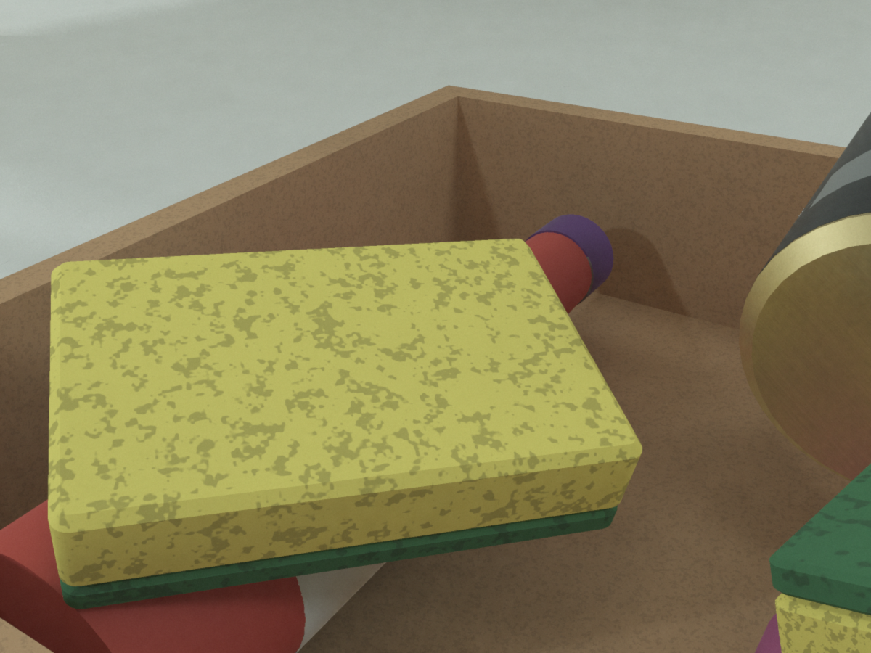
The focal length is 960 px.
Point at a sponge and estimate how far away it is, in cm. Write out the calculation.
Location: (316, 415)
Endpoints: (49, 439), (591, 356)
Apparent size = sqrt((591 - 49)^2 + (439 - 356)^2) = 548 px
Physical size ≈ 10.6 cm
Distance from the camera = focal length * physical size / apparent size = 960 * 10.6 / 548 = 18.6 cm
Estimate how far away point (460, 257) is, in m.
0.22
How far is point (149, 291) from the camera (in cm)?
19.5
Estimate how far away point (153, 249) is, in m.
0.27
